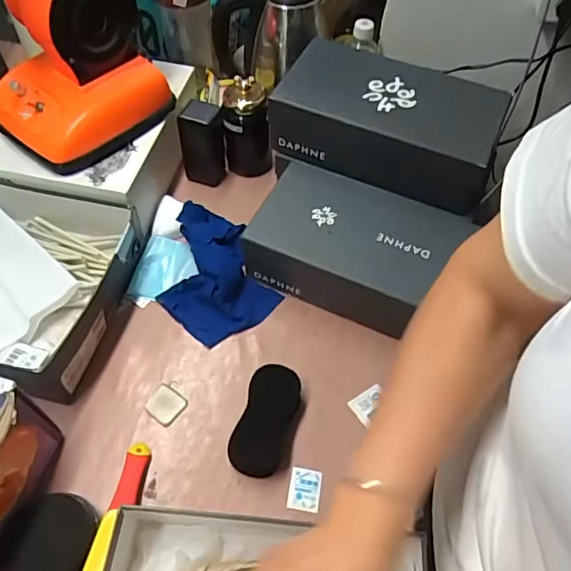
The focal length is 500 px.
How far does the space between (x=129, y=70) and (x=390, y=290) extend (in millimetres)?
471

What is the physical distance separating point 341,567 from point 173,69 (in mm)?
765

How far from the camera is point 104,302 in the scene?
25.73 inches

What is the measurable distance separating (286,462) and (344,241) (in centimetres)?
28.4

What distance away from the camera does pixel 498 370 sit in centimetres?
35.1

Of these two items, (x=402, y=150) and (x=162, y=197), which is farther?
(x=162, y=197)

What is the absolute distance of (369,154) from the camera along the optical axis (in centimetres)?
66.8

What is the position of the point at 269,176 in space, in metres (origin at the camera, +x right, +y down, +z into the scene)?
(-0.027, -0.181, 0.833)

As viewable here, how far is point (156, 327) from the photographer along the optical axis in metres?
0.682

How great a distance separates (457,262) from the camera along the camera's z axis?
0.373 meters

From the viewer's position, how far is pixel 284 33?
2.628 ft

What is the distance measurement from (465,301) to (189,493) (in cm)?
39.1

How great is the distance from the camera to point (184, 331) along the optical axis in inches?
26.85

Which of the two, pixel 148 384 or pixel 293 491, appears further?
pixel 148 384

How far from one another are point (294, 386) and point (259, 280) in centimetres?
17.1

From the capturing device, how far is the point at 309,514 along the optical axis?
0.559 m

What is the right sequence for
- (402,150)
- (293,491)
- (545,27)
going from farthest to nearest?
(545,27) → (402,150) → (293,491)

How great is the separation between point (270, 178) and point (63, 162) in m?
0.319

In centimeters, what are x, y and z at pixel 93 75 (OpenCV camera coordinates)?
(-25.5, -27.9, 66.5)

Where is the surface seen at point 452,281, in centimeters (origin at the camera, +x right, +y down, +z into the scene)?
(12.3, -0.3, 36.8)

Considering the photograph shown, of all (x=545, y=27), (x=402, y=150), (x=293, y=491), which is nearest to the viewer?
(x=293, y=491)

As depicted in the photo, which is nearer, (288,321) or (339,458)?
(339,458)

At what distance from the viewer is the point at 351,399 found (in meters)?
0.630
